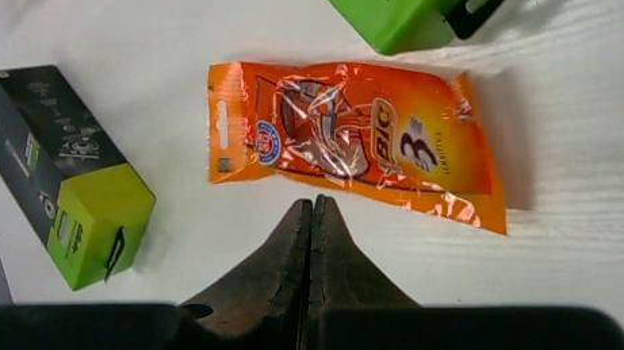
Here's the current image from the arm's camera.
[request] Moving the black-and-lime-green box at (83,197) away from the photo's centre by pulling: which side is the puller on, right or left? Answer in JSON.
[reply] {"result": "left"}
[request] Pushing the black-and-lime-green box at (83,197) leftward: does that bring it nearer the image centre? Answer in JSON.
[reply] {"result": "no"}
